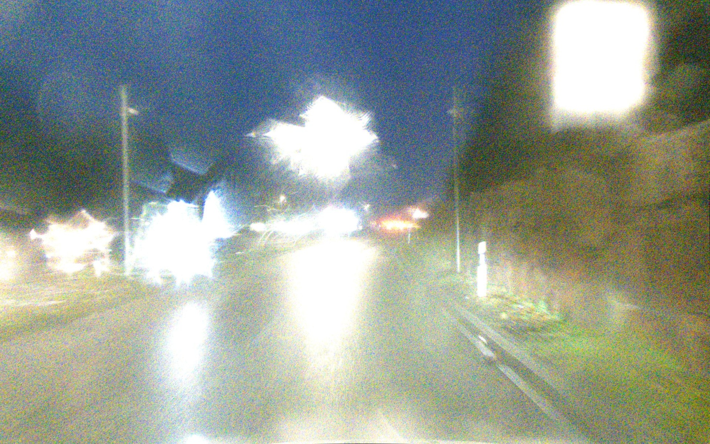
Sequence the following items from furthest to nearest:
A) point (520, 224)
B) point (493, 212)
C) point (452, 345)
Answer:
1. point (493, 212)
2. point (520, 224)
3. point (452, 345)

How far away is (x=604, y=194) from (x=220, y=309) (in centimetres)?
673

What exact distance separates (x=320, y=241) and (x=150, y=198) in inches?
647

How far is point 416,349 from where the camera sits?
7.46 metres

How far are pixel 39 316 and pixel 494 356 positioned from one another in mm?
6597

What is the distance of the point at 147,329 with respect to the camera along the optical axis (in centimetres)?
886

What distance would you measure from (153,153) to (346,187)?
20.5 m

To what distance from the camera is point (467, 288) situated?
42.8 ft

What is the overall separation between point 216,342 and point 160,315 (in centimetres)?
259

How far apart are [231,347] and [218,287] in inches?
277

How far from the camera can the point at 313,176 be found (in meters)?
53.2

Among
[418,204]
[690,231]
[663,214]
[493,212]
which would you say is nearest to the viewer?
[690,231]

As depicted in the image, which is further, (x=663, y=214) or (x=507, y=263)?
(x=507, y=263)

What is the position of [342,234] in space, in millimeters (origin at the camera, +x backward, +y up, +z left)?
(-53412, -1319, 1583)

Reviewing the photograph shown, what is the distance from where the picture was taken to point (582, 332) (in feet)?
24.1

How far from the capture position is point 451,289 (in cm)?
1284

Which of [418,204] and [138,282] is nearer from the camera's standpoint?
[138,282]

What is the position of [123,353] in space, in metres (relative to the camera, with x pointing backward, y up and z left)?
(-6.86, -1.48, 2.73)

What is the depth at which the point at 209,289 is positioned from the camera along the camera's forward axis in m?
13.9

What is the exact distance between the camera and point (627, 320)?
662 cm

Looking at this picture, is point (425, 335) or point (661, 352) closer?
point (661, 352)

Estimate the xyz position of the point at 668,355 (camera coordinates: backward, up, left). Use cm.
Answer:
(-558, -122, -288)

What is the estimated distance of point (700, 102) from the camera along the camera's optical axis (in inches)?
457
